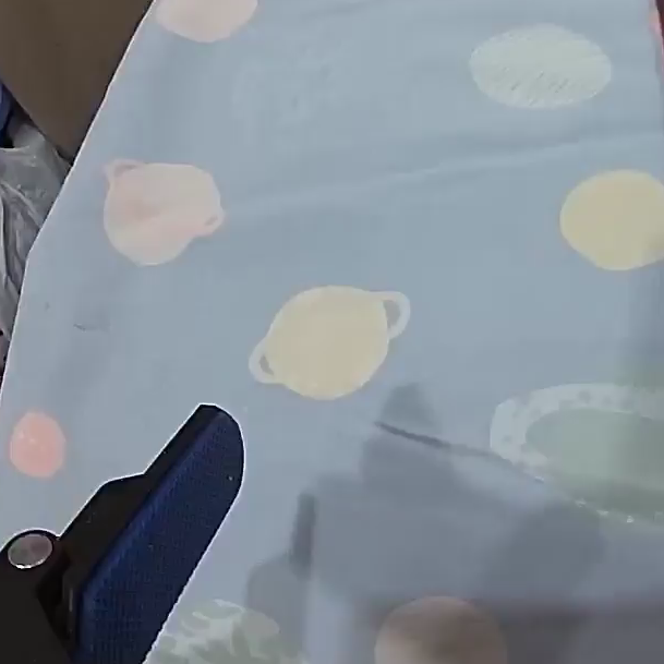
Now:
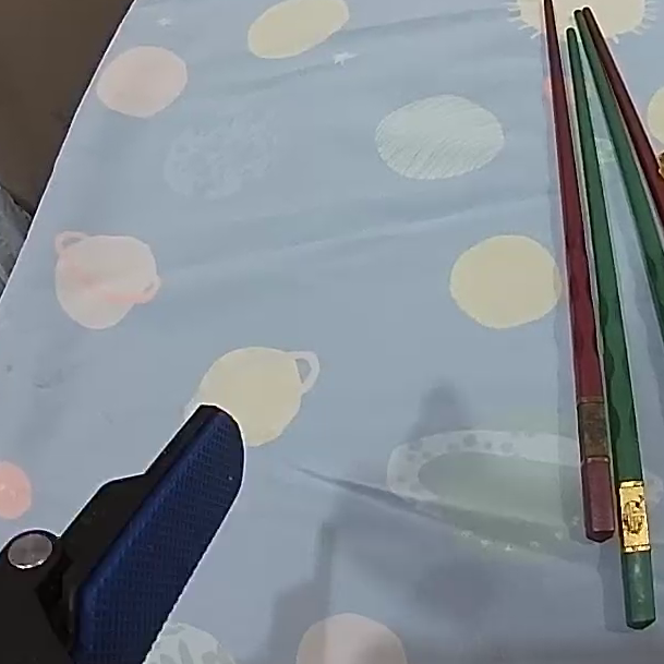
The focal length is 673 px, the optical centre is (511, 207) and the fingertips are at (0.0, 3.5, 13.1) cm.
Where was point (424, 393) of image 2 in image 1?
[531, 342]
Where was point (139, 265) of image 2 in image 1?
[200, 196]
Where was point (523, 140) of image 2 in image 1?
[632, 73]
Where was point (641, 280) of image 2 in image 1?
out of view
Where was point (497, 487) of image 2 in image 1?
[616, 450]
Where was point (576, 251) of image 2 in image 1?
out of view
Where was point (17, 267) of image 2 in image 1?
[64, 198]
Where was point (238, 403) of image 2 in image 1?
[307, 354]
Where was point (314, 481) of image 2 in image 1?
[402, 440]
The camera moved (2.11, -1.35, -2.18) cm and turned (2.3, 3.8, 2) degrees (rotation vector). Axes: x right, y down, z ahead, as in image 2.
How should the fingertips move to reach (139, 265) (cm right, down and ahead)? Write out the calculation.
Same point in image 1: (200, 196)
Lens distortion: too large to triangulate
Depth ≈ 22.2 cm
Right of the camera ≈ -13.8 cm
Down from the camera ≈ 2.1 cm
From the fingertips = (right, down, depth) − fingertips = (-13.8, 2.1, 22.2) − (0.0, 3.5, 13.1) = (-13.8, -1.4, 9.1) cm
Between the fingers? no
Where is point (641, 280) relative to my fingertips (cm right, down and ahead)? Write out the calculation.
Same point in image 1: out of view, so can't triangulate
Depth ≈ 21.4 cm
Right of the camera = (x − centre x) × depth / focal length = (641 − 511) × 21.4 / 673 = 4.1 cm
Down from the camera = (y − centre y) × depth / focal length = (280 − 207) × 21.4 / 673 = 2.3 cm
From the fingertips = (right, down, depth) − fingertips = (4.1, 2.3, 21.4) − (0.0, 3.5, 13.1) = (4.1, -1.2, 8.3) cm
Between the fingers? no
